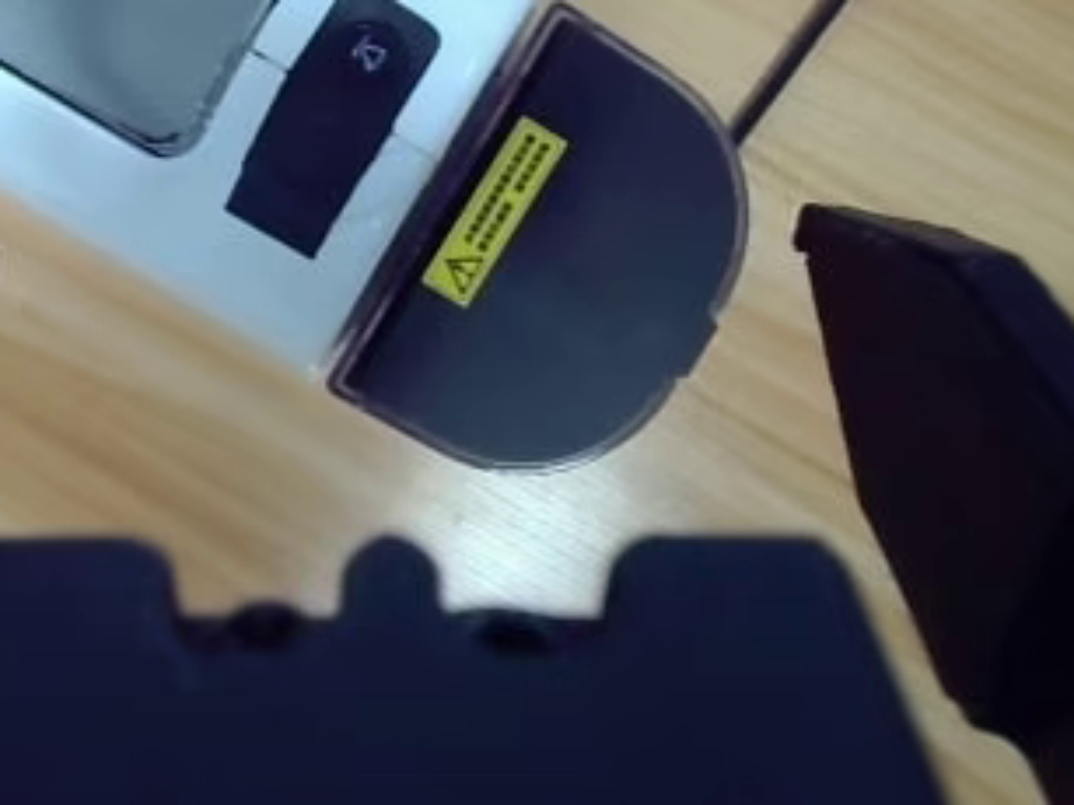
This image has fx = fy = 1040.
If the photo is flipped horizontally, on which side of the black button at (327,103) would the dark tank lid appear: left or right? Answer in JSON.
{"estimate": "left"}
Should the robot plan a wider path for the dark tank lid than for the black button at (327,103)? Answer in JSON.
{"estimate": "yes"}
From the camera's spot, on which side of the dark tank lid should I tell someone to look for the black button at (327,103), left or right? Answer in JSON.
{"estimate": "left"}
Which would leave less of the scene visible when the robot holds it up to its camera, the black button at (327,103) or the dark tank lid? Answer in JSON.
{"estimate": "the dark tank lid"}
